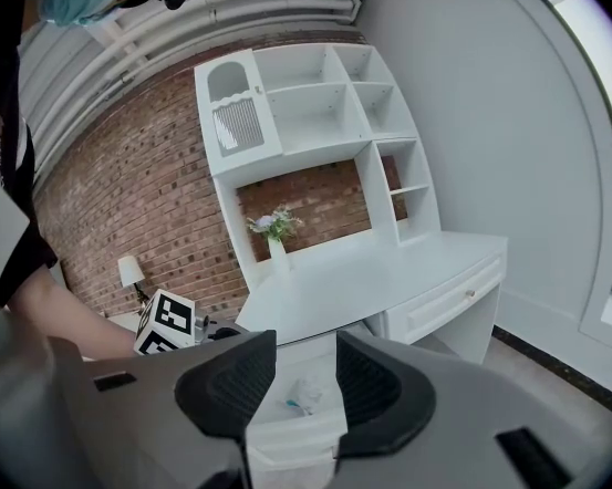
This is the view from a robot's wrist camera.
Estimate, in the real 3D scene, the distance from the surface at (377,211) to the surface at (284,201). (Unit: mm) Just the number. 521
closer to camera: the surface at (284,201) or the surface at (236,125)? surface at (236,125)
how far away is the surface at (377,211) from the camera in this shot
(Unit: mm) Just the number. 840
What's the z-distance of the surface at (197,220) from the camera in mm? Just the number. 909
what is distance of the surface at (369,174) to the camera
(Unit: mm) Just the number. 806
what is distance of the surface at (403,232) to the camera
(Unit: mm) Just the number. 943
Tell me how far into the scene the surface at (395,127) sits, measured from the camera. (Unit: mm) Just the number. 794
